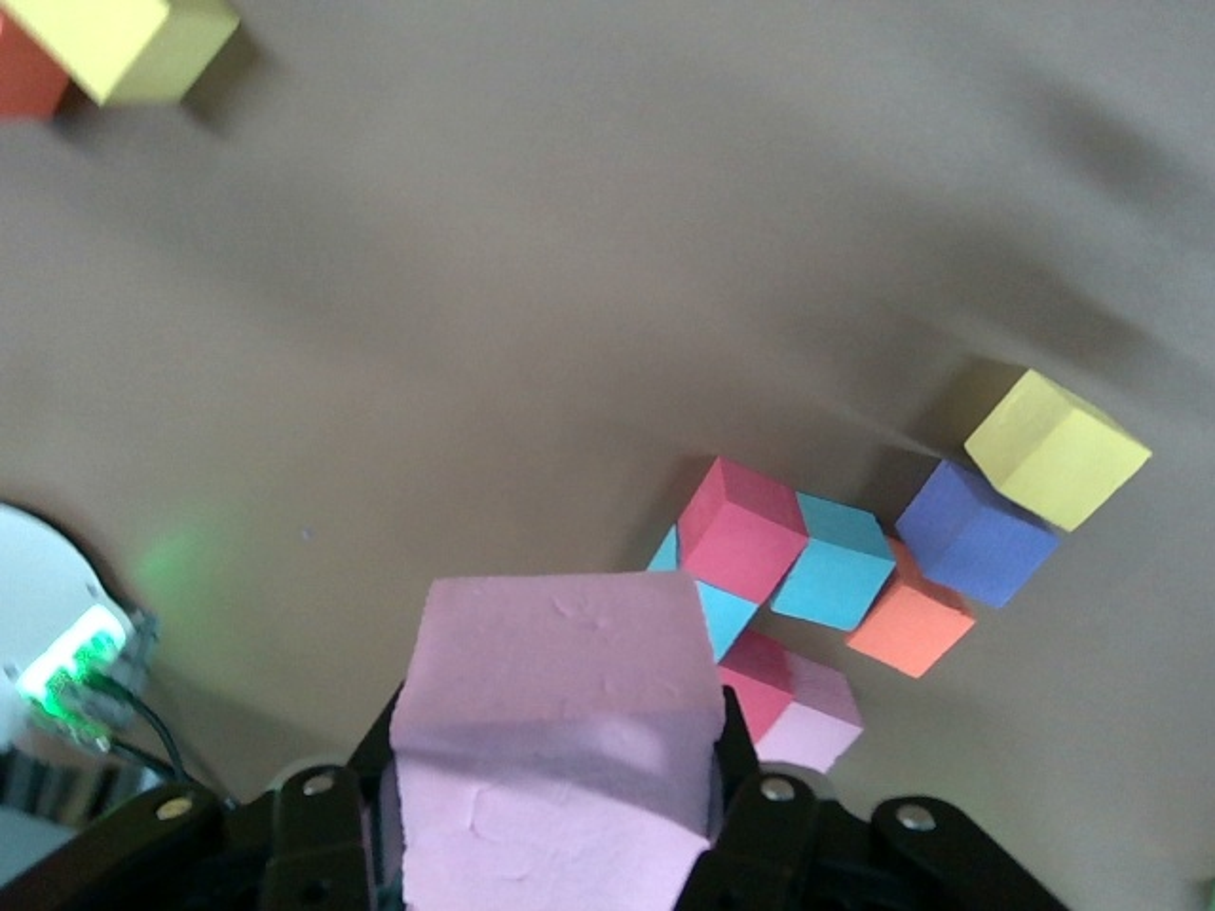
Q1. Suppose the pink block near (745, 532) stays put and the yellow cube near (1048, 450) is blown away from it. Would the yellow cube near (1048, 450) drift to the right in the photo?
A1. Yes

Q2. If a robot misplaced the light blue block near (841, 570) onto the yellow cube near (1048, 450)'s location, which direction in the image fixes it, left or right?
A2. Left

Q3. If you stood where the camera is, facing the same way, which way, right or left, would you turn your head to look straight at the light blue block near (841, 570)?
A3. Right

